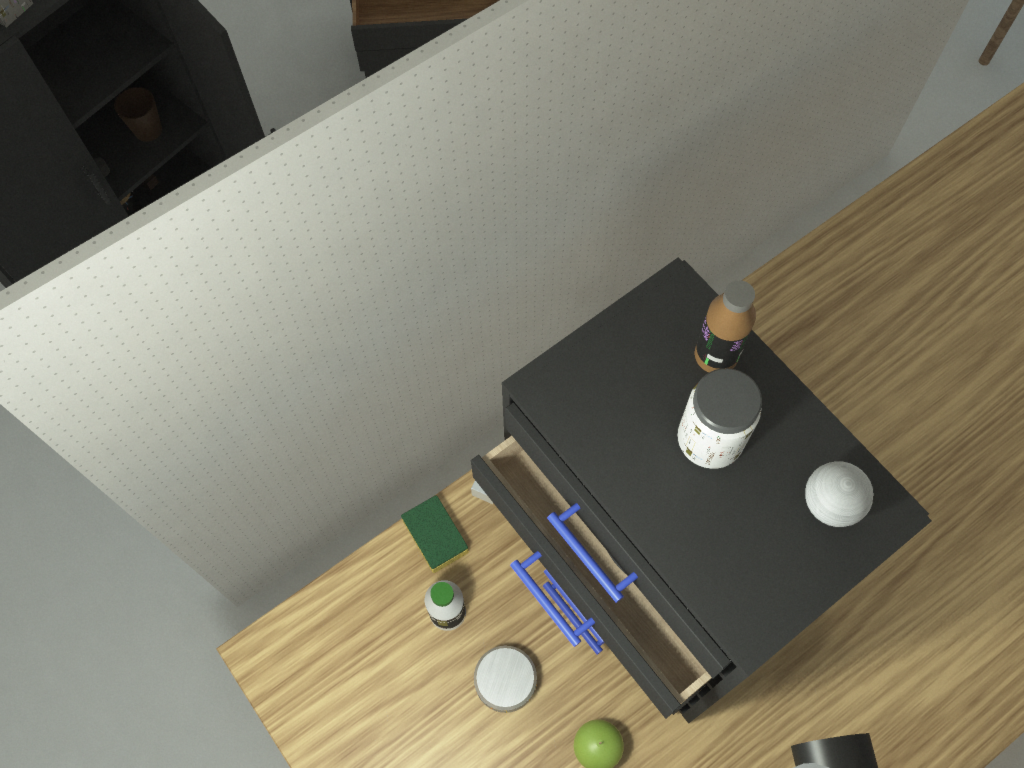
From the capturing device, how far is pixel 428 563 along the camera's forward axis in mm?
1521

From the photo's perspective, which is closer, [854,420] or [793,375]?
[793,375]

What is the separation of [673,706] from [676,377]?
0.354 m

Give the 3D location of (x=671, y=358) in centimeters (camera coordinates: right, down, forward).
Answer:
(17.8, -2.8, 120.7)

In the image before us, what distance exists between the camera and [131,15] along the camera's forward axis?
2216 millimetres

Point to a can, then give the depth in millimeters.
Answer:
(505, 679), 1452 millimeters

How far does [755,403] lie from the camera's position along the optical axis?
41.80 inches

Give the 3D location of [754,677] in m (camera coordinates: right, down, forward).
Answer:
(0.332, 0.402, 1.483)

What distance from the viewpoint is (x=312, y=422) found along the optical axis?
5.894 feet

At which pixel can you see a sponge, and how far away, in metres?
(435, 534), 1.537 metres

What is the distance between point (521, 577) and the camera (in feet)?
4.067

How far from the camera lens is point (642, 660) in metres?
1.173

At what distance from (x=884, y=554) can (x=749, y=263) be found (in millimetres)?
1538

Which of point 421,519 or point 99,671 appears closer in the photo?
point 421,519

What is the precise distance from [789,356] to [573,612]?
0.534 metres

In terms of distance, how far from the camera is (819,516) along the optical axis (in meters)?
1.097

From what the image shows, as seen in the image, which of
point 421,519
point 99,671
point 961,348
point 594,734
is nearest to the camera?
point 594,734

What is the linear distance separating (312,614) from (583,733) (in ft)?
1.352

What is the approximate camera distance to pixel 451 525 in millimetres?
1542
